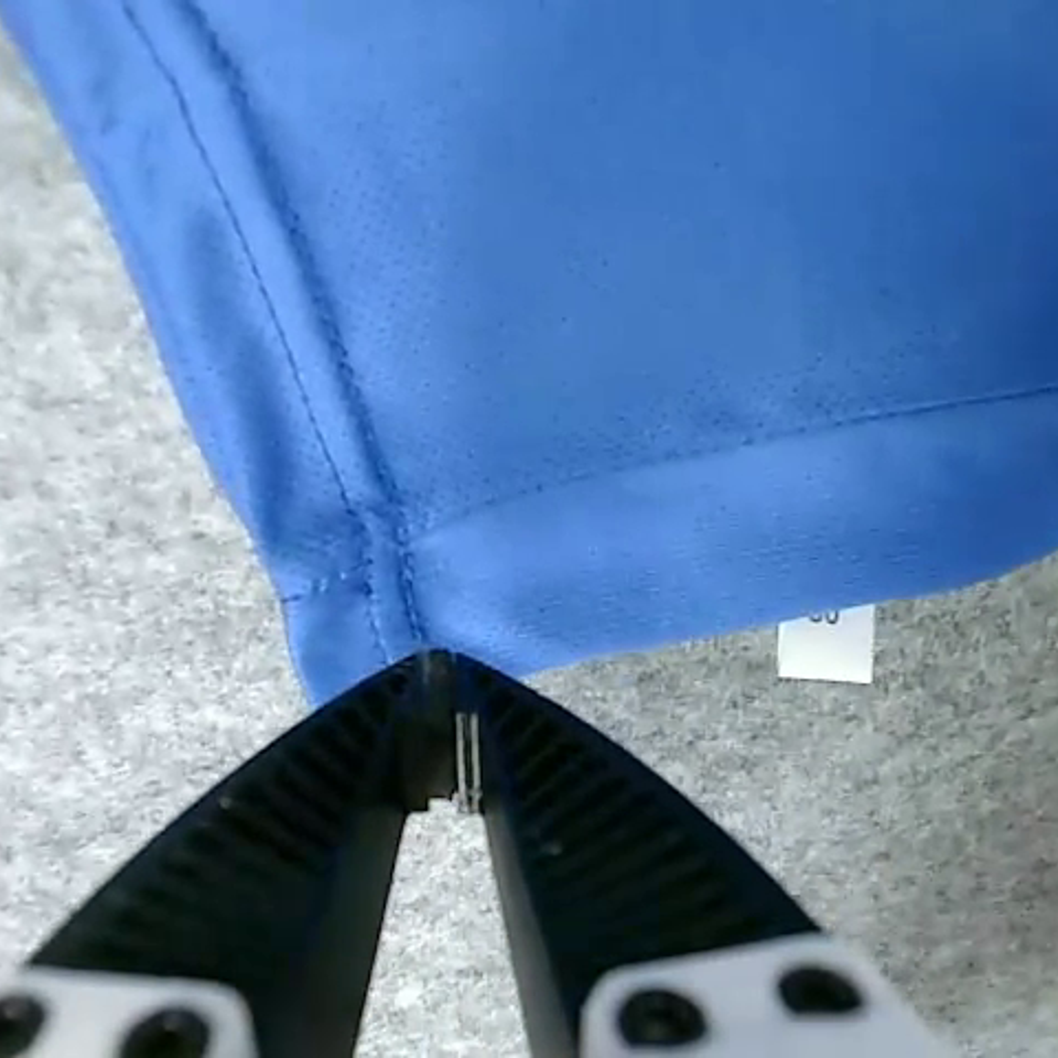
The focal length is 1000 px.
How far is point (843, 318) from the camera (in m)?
0.132
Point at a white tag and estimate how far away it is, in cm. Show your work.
Position in the image: (827, 642)
Opposite edges: (776, 644), (873, 644)
Apparent size = 873 - 776 = 97 px
Real size ~ 1.6 cm
Depth = focal length * real size / apparent size = 1000 * 1.6 / 97 = 16.5 cm
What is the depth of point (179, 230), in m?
0.125
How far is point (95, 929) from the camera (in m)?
0.083
